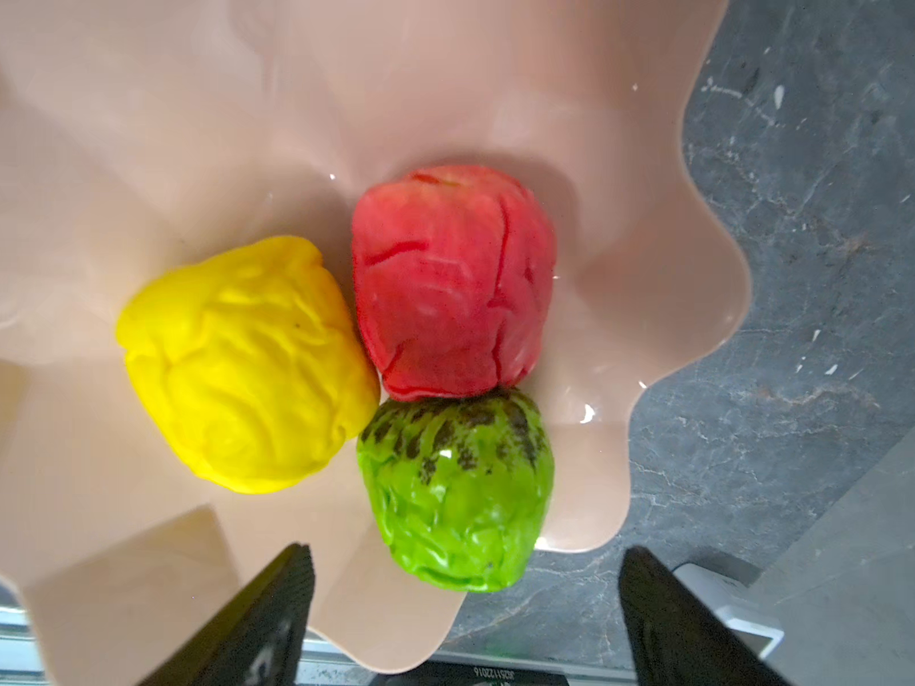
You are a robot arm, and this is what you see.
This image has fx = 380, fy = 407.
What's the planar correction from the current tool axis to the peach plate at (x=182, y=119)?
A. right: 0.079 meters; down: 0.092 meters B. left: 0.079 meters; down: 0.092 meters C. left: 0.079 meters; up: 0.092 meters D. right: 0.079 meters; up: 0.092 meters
C
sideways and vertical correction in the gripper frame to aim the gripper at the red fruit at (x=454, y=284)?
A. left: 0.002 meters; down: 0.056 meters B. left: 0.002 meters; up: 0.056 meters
B
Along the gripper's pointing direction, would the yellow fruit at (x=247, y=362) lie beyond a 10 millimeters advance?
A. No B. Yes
B
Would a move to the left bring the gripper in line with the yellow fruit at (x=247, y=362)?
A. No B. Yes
B
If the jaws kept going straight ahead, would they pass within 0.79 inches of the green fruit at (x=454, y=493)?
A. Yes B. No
A
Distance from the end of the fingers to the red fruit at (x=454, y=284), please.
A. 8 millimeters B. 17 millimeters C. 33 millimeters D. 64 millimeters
D
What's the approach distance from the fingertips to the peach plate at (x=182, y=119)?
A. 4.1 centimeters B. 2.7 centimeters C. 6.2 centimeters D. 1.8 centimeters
C
